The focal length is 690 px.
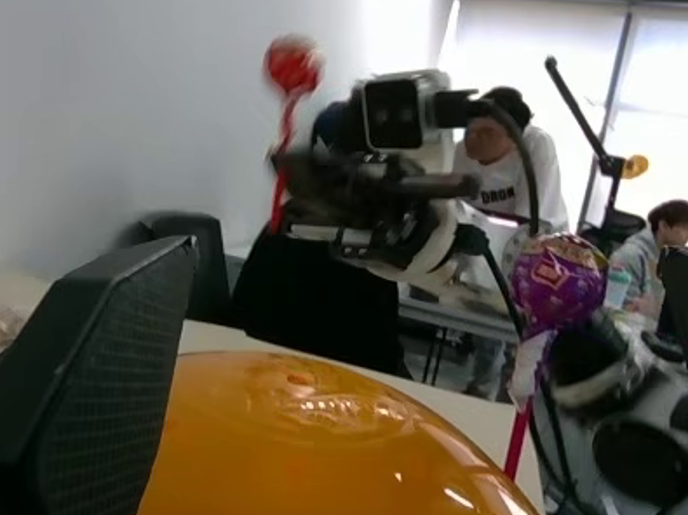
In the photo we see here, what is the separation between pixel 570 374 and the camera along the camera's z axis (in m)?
0.427

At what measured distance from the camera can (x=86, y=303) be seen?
0.073 m

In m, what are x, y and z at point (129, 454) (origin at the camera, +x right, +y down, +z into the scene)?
(-0.024, 0.022, 0.079)

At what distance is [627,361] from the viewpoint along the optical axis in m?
0.419

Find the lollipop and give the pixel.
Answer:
[559, 284]

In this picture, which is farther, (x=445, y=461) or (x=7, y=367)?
(x=445, y=461)

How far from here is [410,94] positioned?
366mm

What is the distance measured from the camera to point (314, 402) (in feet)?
0.521

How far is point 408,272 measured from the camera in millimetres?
400

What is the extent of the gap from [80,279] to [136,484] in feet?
0.081

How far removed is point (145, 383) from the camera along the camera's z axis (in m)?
0.084

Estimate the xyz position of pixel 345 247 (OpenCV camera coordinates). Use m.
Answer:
(0.001, -0.006, 0.385)

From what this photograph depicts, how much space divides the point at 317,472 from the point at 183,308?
0.054m

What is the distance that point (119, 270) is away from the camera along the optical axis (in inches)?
3.17

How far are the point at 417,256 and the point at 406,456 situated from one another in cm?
24.7

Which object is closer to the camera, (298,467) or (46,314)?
(46,314)

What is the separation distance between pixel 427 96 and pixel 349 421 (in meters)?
0.254

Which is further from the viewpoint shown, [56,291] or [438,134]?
[438,134]
